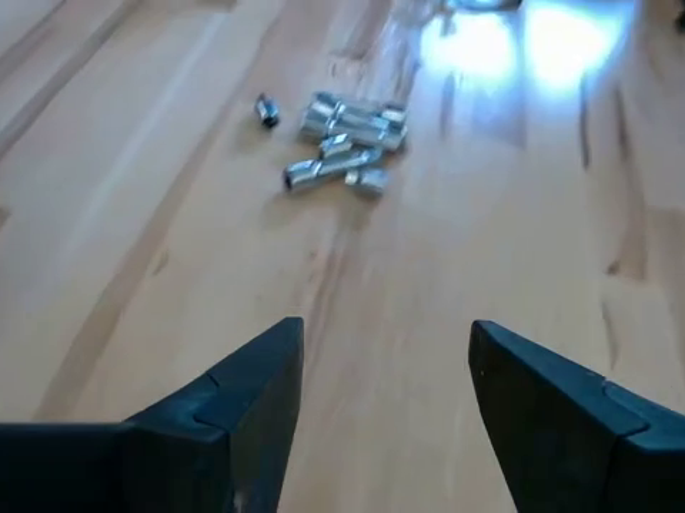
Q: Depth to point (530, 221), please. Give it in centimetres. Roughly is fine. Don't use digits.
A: thirty-one centimetres
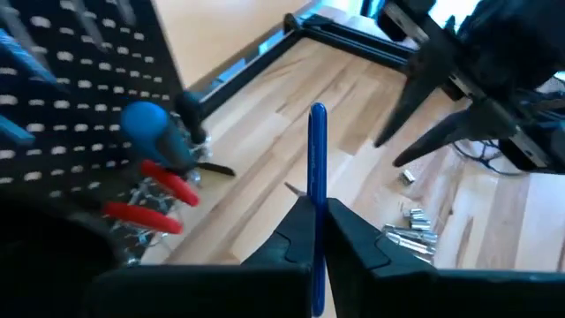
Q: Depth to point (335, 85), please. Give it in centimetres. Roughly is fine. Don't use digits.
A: sixty-one centimetres
